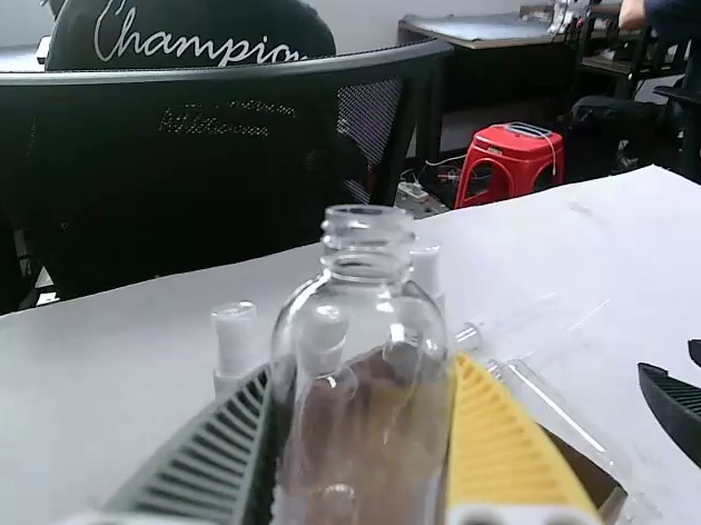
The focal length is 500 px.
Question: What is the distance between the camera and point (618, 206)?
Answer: 585 millimeters

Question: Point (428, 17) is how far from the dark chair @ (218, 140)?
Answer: 2200 millimeters

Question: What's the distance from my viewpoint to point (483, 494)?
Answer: 82 millimeters

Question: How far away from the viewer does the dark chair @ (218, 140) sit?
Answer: 507 millimeters

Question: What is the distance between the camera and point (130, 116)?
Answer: 461 millimeters

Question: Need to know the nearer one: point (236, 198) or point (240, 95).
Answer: point (240, 95)

